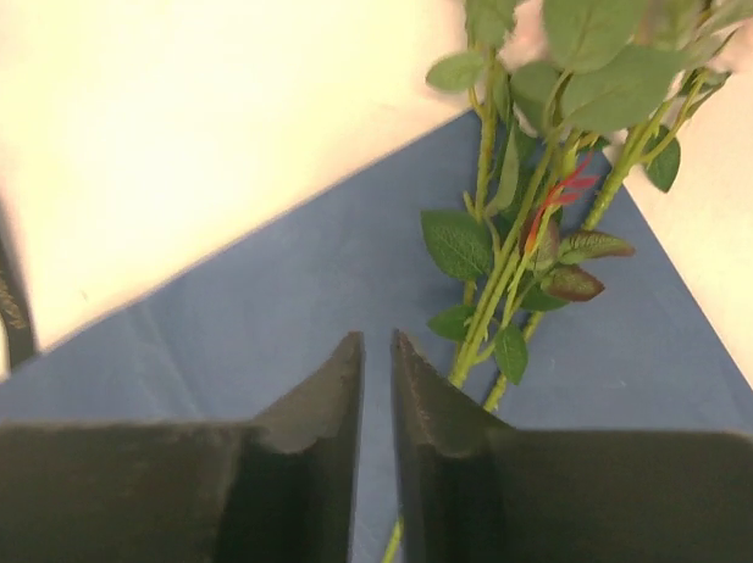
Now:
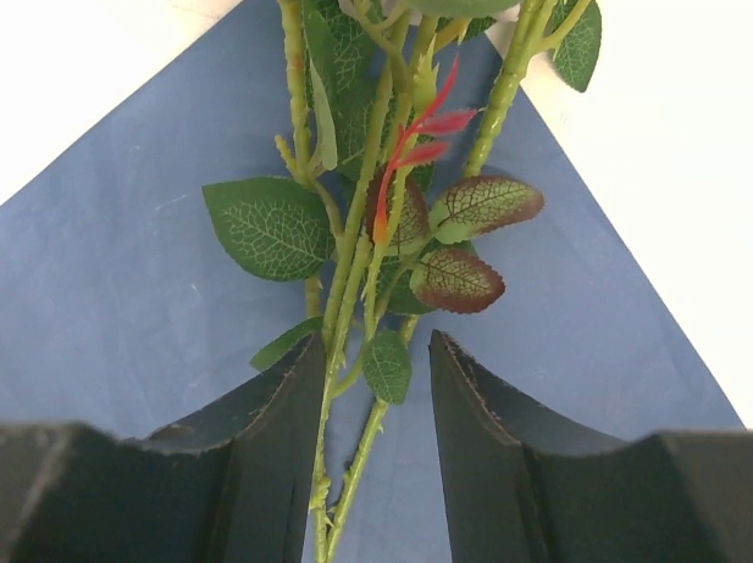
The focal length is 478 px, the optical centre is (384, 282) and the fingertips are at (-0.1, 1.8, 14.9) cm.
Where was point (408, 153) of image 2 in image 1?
[555, 197]
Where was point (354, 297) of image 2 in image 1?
[502, 290]
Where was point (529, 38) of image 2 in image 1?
[631, 154]
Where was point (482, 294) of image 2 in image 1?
[589, 292]
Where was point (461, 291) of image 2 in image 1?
[576, 290]
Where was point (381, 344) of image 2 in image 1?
[510, 334]
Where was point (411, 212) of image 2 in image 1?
[548, 240]
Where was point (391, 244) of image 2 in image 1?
[531, 259]
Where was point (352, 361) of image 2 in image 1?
[490, 338]
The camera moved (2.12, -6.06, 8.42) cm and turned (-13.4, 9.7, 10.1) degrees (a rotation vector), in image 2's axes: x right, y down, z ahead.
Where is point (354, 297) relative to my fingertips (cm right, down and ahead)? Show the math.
Match in image 1: (502, 290)
Lens distortion: small
With the camera's turn undone = (502, 290) rotated by (13.4, -9.7, -10.1) degrees = (411, 164)
Parallax in y = 164 - 297 = -133 px
Pixels from centre = 164 - 282 = -118 px
Depth = (focal length · move down - pixels from centre · move ahead) / parallax = (478 · (-6.06) - (-118) · 8.42) / (-133) = (-2896.68 - (-993.56)) / (-133) = -1903.12 / (-133) = 14.3 cm
Right of the camera = (x - centre x) · depth / focal length = (354 - 384) · 14.3 / 478 = -0.9 cm
Down from the camera = (y - centre y) · depth / focal length = (297 - 282) · 14.3 / 478 = 0.4 cm
Offset = (right, down, depth) - fingertips = (-0.9, 0.4, 14.3) - (-0.1, 1.8, 14.9) = (-0.8, -1.4, -0.6) cm
Is that point where the fingertips would close? maybe
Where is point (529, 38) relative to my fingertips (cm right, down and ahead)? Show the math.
Match in image 1: (631, 154)
Lens distortion: small
With the camera's turn undone = (631, 154) rotated by (13.4, -9.7, -10.1) degrees = (519, 0)
Parallax in y = 0 - 38 = -38 px
Pixels from centre = 0 - 282 = -282 px
Depth = (focal length · move down - pixels from centre · move ahead) / parallax = (478 · (-6.06) - (-282) · 8.42) / (-38) = (-2896.68 - (-2374.44)) / (-38) = -522.24 / (-38) = 13.7 cm
Right of the camera = (x - centre x) · depth / focal length = (529 - 384) · 13.7 / 478 = 4.2 cm
Down from the camera = (y - centre y) · depth / focal length = (38 - 282) · 13.7 / 478 = -7.0 cm
Offset = (right, down, depth) - fingertips = (4.2, -7.0, 13.7) - (-0.1, 1.8, 14.9) = (4.3, -8.8, -1.2) cm
Is that point where the fingertips would close? no
